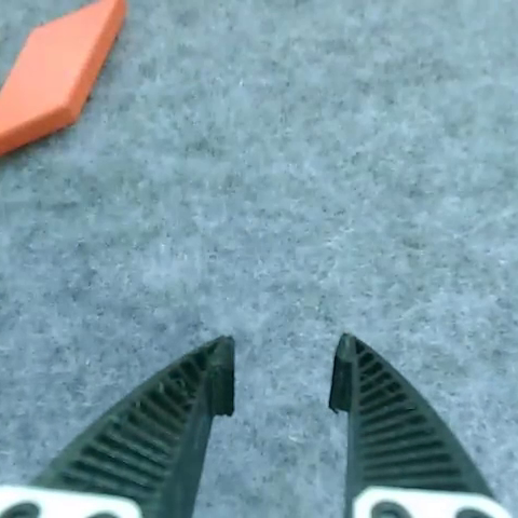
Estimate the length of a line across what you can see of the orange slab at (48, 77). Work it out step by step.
Real size: about 2.8 cm
Edge pixels: (16, 60), (87, 97)
Size in the image = sqrt((87 - 16)^2 + (97 - 60)^2) = 80 px
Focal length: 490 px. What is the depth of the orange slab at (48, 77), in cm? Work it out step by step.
Depth = focal length * real size / size in the image = 490 * 2.8 / 80 = 17.1 cm
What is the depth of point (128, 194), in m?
0.16
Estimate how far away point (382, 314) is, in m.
0.15
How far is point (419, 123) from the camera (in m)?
0.16
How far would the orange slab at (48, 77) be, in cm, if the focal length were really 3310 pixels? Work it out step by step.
Depth = focal length * real size / size in the image = 3310 * 2.8 / 80 = 115.8 cm
